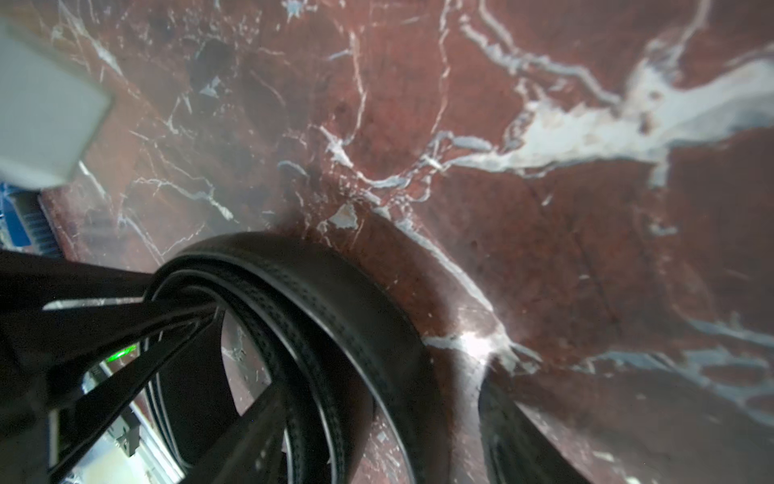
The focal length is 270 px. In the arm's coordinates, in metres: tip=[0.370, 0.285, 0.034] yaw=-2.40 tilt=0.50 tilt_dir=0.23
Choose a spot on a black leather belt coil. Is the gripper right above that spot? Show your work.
Black leather belt coil: at (345, 321)
Going straight down, the gripper lands at: (404, 356)
Offset right in the image ≈ -0.010 m
Offset up in the image ≈ 0.026 m
Image right, in the arm's axes = (cos(yaw), sin(yaw)) = (cos(-2.40), sin(-2.40)) = (-0.737, -0.675)
Image up, in the arm's axes = (-sin(yaw), cos(yaw)) = (0.675, -0.737)
Move = offset right × image right + offset up × image up = -0.010 × (-0.737, -0.675) + 0.026 × (0.675, -0.737) = (0.025, -0.012) m
Goal = tip + move = (0.370, 0.285) + (0.025, -0.012) = (0.395, 0.273) m
Distance to move = √(0.025² + (-0.012)²) = 0.028 m
Lined up (within 0.02 m)? 0.028 ≥ 0.02, so no
